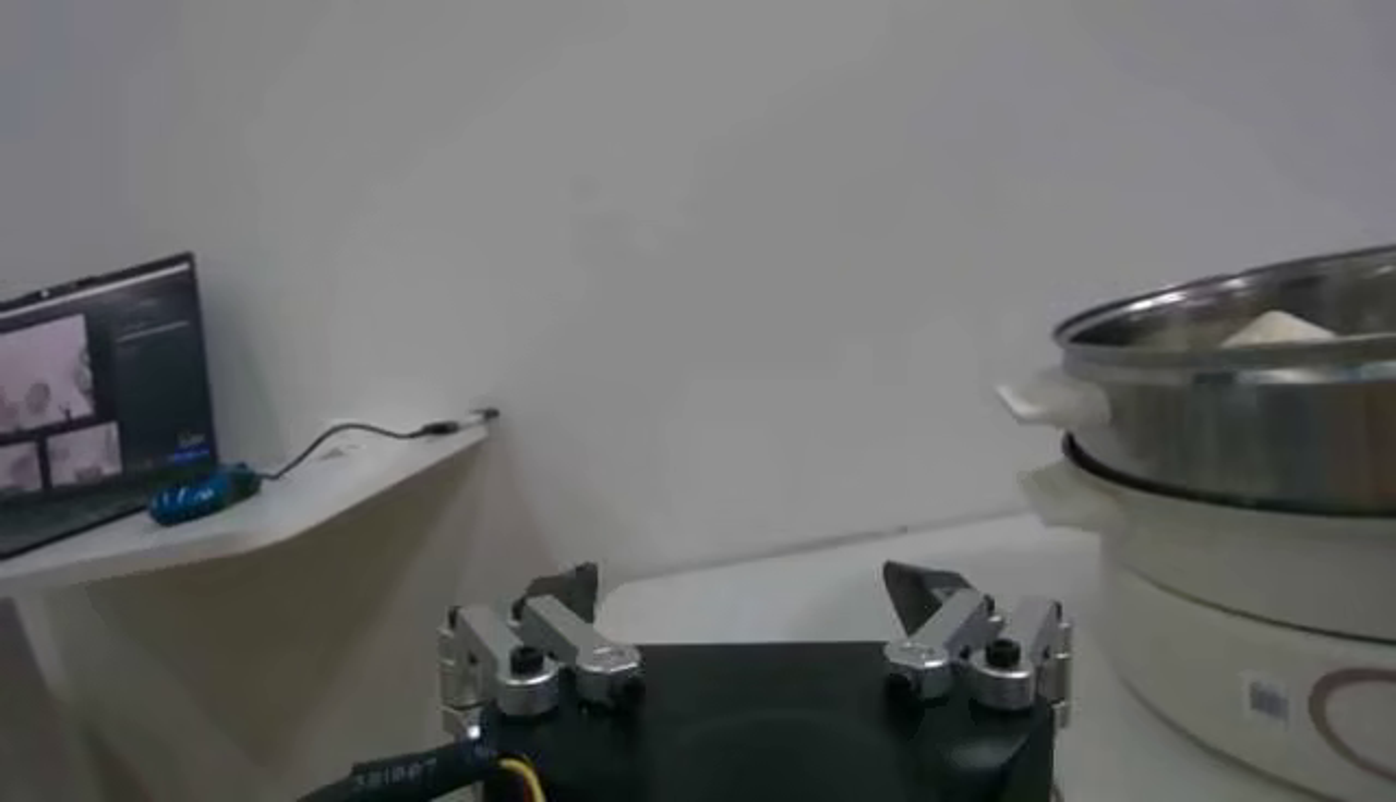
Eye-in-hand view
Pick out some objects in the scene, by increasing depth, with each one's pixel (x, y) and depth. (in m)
1. white electric steamer pot: [1231, 441]; 0.306 m
2. metal steamer basket: [1148, 393]; 0.335 m
3. blue computer mouse: [225, 487]; 0.566 m
4. black laptop: [105, 399]; 0.802 m

